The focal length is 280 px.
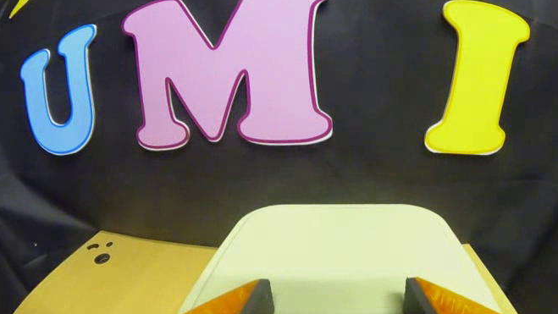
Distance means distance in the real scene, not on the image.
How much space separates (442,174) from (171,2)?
57.3cm

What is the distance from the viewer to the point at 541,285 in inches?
14.15

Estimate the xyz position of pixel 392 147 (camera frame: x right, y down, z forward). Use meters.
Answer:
(0.179, -0.019, 0.408)

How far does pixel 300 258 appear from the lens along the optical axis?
0.204 meters

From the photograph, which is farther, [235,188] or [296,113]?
[235,188]

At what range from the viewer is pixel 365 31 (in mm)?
335

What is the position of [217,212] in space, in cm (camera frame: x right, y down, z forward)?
(-13.1, 12.7, 54.7)

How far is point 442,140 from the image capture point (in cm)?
38.3

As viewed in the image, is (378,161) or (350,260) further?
(378,161)

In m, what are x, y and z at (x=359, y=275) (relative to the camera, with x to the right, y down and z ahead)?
(0.055, 0.097, 0.174)

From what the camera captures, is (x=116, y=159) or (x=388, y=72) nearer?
(x=388, y=72)

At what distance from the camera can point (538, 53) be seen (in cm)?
26.8

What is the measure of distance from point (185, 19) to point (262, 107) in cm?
21.5

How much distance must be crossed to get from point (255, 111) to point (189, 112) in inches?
4.56

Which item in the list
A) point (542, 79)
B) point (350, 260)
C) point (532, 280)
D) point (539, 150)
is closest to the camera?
point (350, 260)

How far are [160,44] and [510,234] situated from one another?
835 millimetres

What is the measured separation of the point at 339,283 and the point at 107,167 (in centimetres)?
57.3

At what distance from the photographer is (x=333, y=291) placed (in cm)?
16.1

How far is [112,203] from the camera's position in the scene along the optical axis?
24.02 inches

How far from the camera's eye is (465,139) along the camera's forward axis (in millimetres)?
373

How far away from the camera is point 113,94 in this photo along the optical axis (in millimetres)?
444

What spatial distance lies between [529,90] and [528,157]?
154 millimetres

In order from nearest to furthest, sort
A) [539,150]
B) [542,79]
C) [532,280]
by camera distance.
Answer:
[542,79]
[539,150]
[532,280]
